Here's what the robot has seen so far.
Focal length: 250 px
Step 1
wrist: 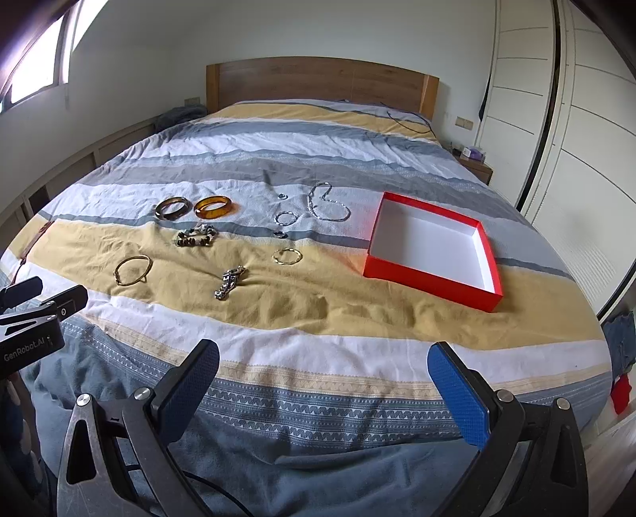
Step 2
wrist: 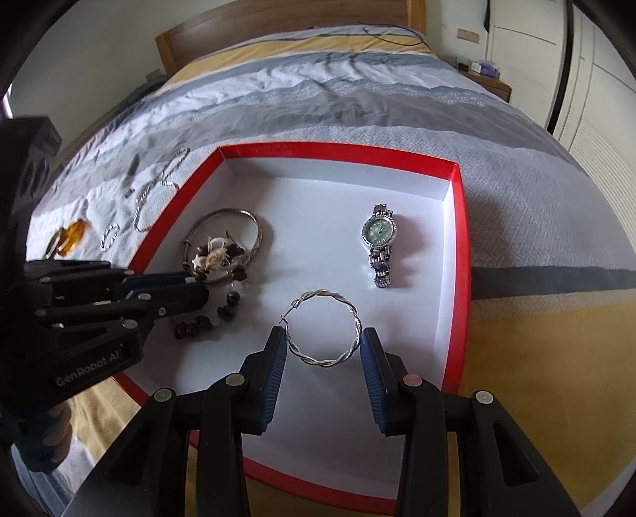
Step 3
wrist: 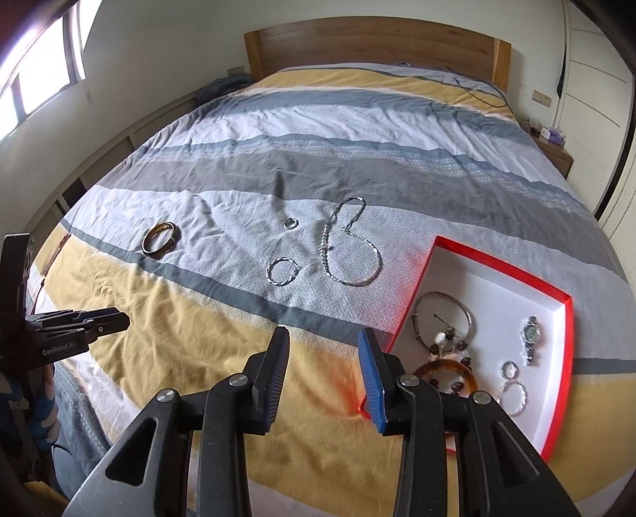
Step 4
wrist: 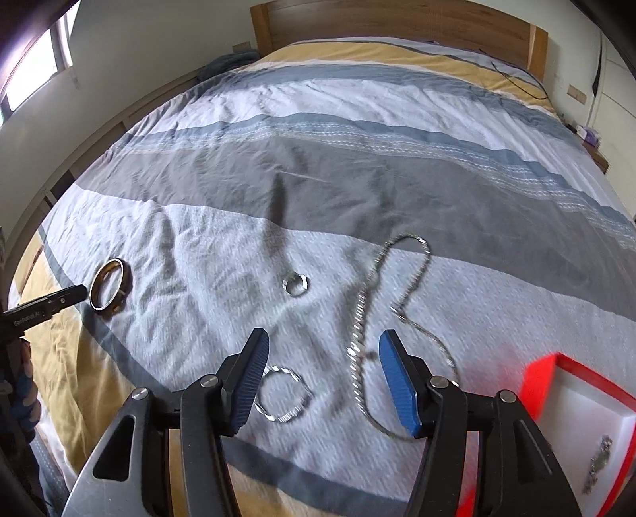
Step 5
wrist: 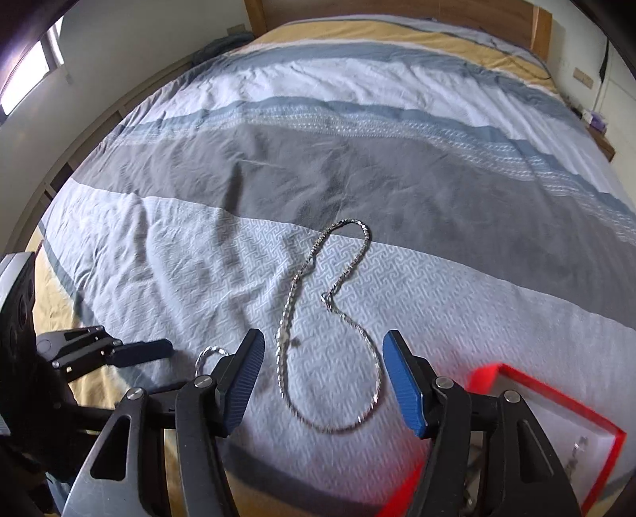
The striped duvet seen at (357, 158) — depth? It's about 23.8 cm away.
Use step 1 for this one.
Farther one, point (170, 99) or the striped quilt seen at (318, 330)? The farther one is point (170, 99).
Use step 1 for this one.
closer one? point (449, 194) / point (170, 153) Point (449, 194) is in front.
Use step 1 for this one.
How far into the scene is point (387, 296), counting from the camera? 29.6 cm from the camera.
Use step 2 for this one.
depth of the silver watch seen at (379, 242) Roughly 15.1 cm from the viewpoint.
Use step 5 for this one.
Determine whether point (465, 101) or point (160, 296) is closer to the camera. Point (160, 296), it seems.
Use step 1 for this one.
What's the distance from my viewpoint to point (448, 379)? Its depth is about 8.3 cm.
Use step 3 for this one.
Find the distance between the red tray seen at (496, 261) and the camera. About 22.7 cm.
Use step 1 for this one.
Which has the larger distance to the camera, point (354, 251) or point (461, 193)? Point (461, 193) is farther.
